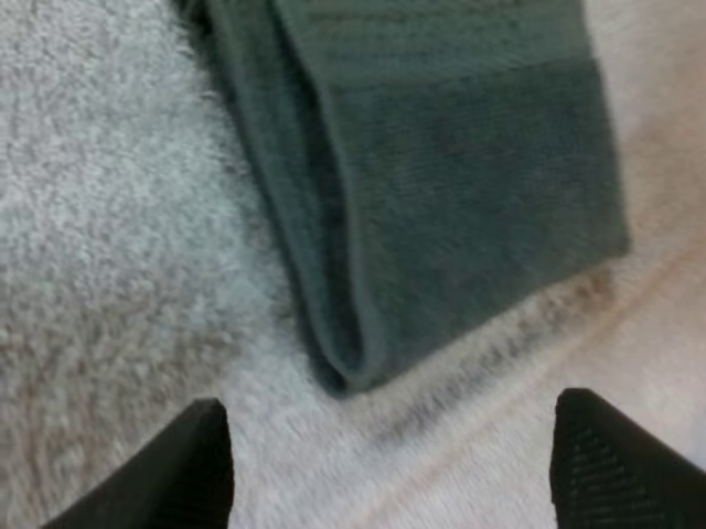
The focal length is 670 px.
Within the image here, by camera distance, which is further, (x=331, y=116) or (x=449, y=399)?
(x=449, y=399)

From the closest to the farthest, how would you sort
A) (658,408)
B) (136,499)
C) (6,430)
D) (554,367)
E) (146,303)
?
(136,499) → (6,430) → (146,303) → (554,367) → (658,408)

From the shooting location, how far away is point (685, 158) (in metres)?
0.364

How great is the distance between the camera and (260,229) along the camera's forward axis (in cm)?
18.5

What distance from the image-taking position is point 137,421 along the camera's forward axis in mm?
161

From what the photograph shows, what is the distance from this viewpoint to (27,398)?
14.5 cm

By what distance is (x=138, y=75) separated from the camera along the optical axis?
16.4 cm

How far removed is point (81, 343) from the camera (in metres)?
0.153

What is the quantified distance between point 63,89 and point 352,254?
0.080 m

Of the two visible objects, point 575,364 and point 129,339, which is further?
point 575,364

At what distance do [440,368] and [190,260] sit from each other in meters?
0.100

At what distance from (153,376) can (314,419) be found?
52 millimetres

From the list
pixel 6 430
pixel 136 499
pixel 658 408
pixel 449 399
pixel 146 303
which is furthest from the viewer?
pixel 658 408

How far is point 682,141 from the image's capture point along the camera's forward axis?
0.362m

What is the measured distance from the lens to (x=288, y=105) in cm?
17.8

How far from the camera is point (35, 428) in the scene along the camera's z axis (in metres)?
0.146

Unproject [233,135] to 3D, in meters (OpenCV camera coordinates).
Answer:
(-0.036, -0.038, 0.181)

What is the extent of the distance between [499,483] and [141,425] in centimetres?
14.4

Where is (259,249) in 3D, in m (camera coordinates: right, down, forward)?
(-0.030, -0.007, 0.185)

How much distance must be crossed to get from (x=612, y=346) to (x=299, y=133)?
0.648 feet

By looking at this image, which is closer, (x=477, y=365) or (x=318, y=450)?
(x=318, y=450)

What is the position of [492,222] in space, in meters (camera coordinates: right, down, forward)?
(0.040, -0.018, 0.217)

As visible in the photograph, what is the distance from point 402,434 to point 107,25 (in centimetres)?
14.5
